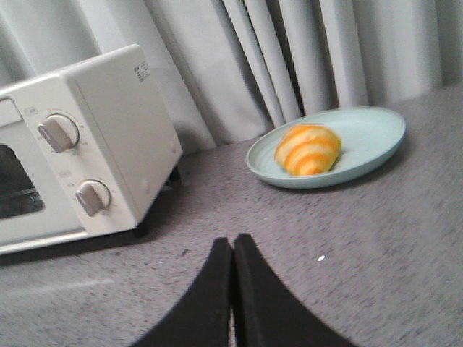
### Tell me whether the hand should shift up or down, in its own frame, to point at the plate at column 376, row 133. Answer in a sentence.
To aim directly at the plate at column 376, row 133, the end effector must shift, in its own frame, down.

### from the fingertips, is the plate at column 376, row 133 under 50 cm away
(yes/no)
Yes

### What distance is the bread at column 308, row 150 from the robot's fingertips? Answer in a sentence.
The Euclidean distance from the gripper fingertips to the bread at column 308, row 150 is 325 mm.

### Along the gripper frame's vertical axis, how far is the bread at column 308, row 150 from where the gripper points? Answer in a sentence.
In gripper coordinates, the vertical correction needed to align with the bread at column 308, row 150 is 60 mm down.

